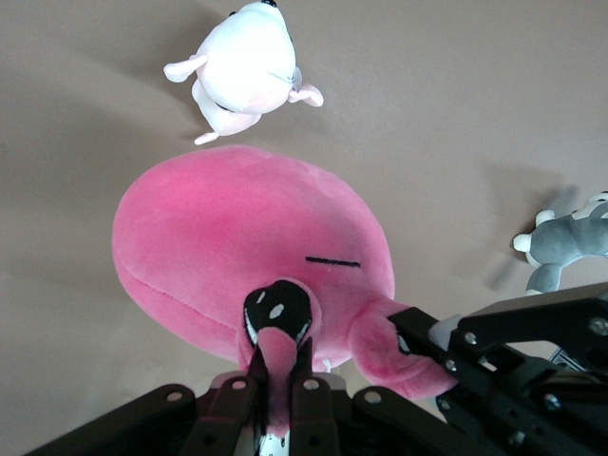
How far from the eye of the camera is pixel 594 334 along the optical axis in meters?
0.13

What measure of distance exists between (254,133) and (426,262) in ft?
1.43

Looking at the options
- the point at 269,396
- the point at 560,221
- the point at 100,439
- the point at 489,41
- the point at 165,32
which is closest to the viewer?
the point at 100,439

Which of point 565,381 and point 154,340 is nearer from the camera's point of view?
point 565,381

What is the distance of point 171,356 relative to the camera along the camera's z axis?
25.37 inches

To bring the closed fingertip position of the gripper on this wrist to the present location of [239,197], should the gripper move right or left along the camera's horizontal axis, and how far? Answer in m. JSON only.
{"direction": "left", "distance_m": 0.027}

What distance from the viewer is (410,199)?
0.68m

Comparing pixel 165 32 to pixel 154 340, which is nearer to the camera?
pixel 165 32

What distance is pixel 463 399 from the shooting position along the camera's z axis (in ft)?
0.56

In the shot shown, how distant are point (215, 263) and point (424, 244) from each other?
611mm

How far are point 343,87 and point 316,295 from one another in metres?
0.46

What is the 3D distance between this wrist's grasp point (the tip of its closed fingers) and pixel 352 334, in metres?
0.04

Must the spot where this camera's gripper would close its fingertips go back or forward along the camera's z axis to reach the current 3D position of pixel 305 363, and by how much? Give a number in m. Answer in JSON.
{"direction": "back", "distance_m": 0.029}

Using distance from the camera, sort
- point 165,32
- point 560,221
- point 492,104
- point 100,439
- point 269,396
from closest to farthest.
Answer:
point 100,439
point 269,396
point 165,32
point 492,104
point 560,221

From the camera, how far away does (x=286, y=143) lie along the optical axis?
0.57 meters

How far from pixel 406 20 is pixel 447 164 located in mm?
258

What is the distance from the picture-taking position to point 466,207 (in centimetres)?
73.2

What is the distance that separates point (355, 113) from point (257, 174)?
16.41 inches

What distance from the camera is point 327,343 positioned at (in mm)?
180

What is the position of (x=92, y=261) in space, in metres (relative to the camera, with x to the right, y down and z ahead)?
(-0.316, 0.044, 0.540)

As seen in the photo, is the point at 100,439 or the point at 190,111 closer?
the point at 100,439

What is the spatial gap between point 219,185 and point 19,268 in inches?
18.65

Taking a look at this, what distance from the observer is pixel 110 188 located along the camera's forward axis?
0.51 m

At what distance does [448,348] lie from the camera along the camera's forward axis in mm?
167

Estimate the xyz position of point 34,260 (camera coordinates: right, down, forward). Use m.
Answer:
(-0.383, 0.040, 0.514)

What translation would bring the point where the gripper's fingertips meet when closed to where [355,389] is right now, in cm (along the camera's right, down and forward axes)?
(6.9, 12.8, 28.0)

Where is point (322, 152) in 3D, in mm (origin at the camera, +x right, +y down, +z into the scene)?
(25, -127, 590)
